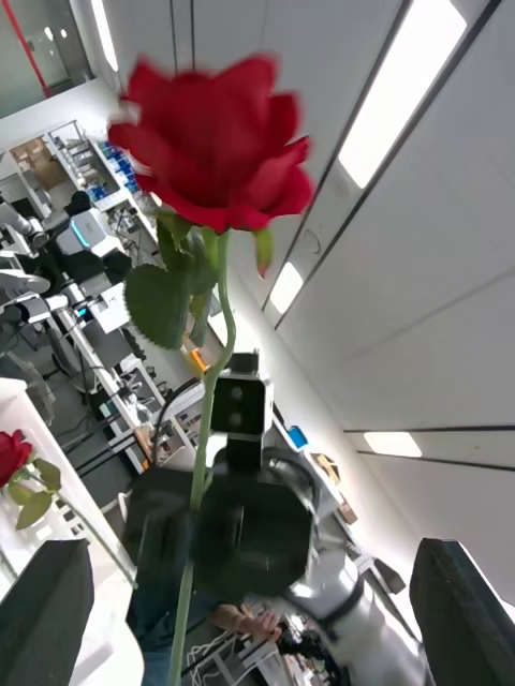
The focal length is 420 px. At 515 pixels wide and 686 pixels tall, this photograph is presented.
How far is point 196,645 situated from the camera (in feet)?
11.720

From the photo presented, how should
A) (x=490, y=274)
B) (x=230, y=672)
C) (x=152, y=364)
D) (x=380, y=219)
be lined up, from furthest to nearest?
(x=152, y=364)
(x=230, y=672)
(x=380, y=219)
(x=490, y=274)

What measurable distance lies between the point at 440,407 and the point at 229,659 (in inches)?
120.31

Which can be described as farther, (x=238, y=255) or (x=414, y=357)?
(x=238, y=255)

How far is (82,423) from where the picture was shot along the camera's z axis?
3.733 metres

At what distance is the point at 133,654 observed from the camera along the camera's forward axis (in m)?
0.764

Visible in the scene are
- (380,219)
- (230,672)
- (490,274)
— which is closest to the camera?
(490,274)

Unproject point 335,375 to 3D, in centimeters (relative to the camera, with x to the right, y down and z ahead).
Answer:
(104.2, 42.4, 549.0)

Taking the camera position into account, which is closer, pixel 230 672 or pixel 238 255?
pixel 230 672

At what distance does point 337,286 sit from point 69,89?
545.8 cm

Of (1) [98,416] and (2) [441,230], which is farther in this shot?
(1) [98,416]

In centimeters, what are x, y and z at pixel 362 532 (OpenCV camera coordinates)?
(147.7, 261.8, 578.3)

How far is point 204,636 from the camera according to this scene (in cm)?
365.3

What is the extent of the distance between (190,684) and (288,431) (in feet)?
10.537

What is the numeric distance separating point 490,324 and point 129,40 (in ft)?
17.519

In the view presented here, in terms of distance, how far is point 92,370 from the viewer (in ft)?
8.704

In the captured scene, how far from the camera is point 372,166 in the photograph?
9.001 ft

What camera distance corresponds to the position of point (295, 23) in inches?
105.80

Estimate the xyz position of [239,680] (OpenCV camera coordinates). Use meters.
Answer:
(-0.138, 3.036, 3.737)

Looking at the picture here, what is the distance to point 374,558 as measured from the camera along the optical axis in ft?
18.557

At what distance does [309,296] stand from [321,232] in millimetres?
1076

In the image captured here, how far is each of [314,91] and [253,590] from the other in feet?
10.815

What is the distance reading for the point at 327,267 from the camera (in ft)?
13.567
